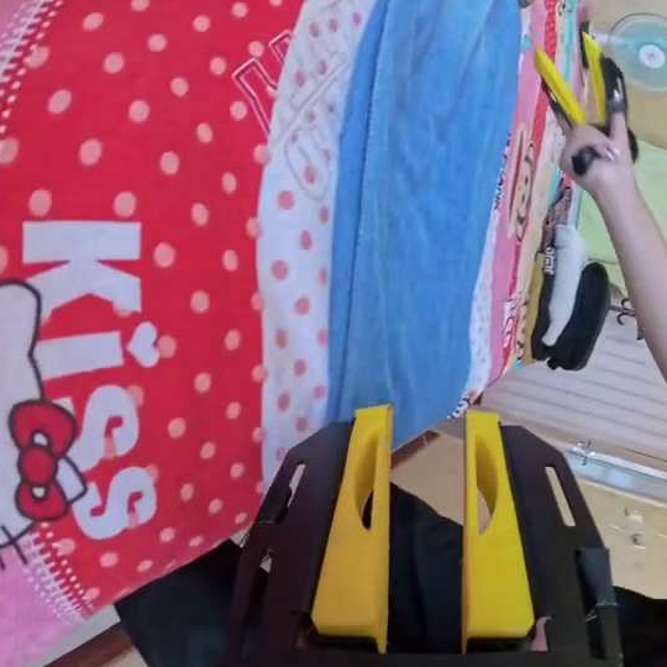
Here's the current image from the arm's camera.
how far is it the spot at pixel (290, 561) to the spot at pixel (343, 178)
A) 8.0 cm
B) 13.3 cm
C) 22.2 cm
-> C
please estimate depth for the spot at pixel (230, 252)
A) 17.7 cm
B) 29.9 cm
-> A
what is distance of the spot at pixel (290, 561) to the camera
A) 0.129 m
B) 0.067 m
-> B
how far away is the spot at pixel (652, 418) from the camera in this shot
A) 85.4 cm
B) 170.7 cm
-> B
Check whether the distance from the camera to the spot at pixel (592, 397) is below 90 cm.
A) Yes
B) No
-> B
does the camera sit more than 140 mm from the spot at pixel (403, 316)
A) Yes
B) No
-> A
